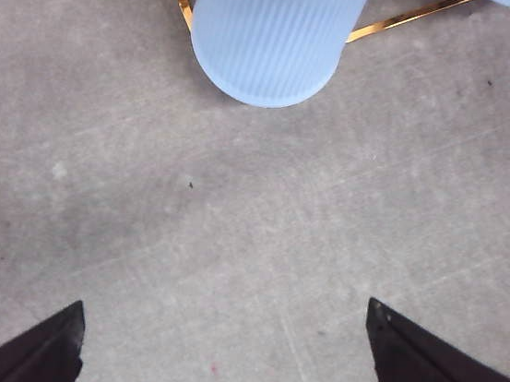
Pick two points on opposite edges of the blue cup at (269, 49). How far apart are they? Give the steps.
Actual size ~ 7.9 cm
Opposite edges: (194, 49), (342, 49)
Size in the image = 342 - 194 = 148 px
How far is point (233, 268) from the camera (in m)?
0.264
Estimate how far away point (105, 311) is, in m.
0.253
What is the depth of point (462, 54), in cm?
29.5
